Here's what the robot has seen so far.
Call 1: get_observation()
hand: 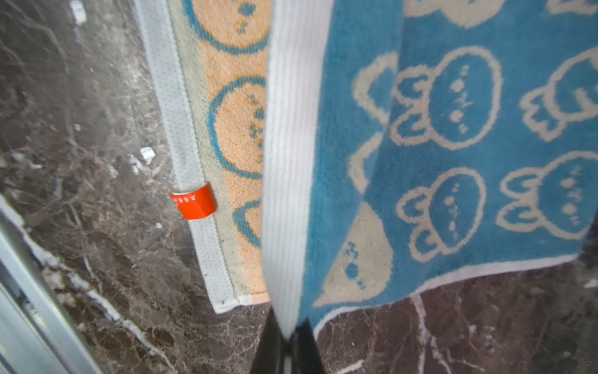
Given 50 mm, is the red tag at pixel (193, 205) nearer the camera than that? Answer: nope
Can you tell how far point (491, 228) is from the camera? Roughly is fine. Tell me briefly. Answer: 161 mm, roughly.
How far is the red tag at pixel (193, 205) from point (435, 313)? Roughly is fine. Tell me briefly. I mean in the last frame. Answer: 186 mm
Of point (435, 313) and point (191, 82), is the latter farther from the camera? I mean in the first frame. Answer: nope
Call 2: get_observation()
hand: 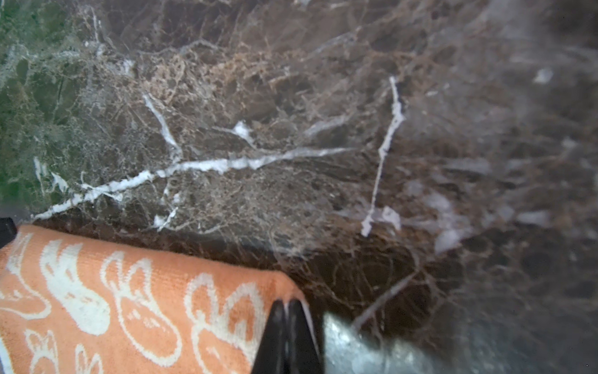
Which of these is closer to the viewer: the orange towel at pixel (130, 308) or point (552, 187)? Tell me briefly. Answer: Point (552, 187) is closest.
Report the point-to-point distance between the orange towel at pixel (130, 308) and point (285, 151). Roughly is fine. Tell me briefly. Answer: Just about 125 mm.
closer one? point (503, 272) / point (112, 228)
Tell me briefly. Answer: The closer one is point (503, 272).
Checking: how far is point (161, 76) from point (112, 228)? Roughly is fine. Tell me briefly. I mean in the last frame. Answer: Somewhere around 94 mm.
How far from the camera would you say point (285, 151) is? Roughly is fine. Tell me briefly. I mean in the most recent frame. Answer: Somewhere near 102 mm.
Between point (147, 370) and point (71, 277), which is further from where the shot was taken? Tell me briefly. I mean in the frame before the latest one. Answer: Point (147, 370), by depth.
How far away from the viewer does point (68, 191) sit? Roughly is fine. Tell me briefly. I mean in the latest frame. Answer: I'd estimate 157 mm.
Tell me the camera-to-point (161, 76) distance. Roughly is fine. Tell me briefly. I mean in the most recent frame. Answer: 119 mm from the camera.
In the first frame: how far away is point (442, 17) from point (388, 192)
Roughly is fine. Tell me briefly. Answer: About 85 mm apart.
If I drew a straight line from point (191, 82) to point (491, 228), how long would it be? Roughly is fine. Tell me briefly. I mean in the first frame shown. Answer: Estimated: 195 mm.
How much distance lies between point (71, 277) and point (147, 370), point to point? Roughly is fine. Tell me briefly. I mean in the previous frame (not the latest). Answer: Around 79 mm, point to point.
